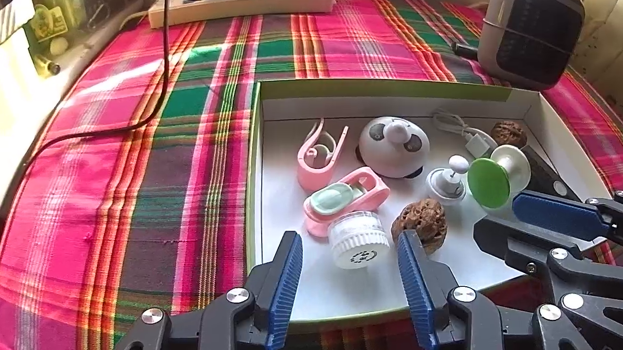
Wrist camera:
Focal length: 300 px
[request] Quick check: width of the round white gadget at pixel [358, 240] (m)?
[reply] 0.026 m.
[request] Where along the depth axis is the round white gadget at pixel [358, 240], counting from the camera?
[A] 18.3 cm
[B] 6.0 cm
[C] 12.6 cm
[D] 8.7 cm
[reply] [C] 12.6 cm
